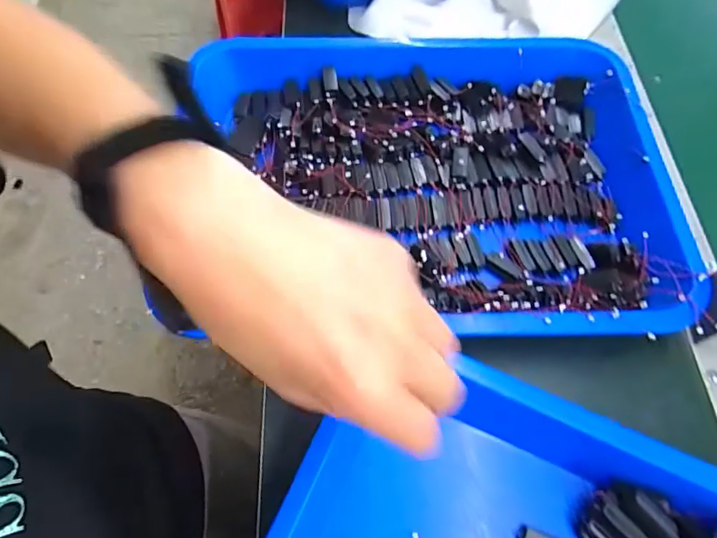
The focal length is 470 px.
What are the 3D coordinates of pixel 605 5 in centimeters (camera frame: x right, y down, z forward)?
(24.9, -26.5, 48.8)

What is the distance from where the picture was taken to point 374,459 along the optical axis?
0.303 metres

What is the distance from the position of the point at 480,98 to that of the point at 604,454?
0.289 m

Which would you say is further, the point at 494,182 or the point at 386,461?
the point at 494,182

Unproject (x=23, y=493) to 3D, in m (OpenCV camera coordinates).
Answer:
(-0.157, 0.105, 0.216)

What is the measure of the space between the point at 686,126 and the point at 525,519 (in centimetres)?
65.7

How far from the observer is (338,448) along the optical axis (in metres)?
0.302

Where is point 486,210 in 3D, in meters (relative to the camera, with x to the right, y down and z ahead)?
(0.099, -0.045, 0.369)

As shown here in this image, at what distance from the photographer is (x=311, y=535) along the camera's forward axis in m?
0.286

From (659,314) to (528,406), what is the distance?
0.108m

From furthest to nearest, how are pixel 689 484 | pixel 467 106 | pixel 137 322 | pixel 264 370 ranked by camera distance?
pixel 137 322 → pixel 467 106 → pixel 689 484 → pixel 264 370

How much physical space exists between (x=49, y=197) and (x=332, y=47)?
1.124 m

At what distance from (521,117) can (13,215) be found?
1235mm

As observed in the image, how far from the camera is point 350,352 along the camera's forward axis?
6.55 inches

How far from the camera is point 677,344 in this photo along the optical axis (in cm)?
33.8

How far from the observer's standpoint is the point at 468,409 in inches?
11.63

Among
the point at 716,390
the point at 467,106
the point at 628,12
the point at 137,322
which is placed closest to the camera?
the point at 716,390

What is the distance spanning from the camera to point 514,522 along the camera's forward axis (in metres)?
0.285

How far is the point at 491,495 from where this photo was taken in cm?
29.2

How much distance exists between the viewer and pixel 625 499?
266 millimetres

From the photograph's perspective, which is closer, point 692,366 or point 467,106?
point 692,366

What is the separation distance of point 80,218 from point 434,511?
3.884ft
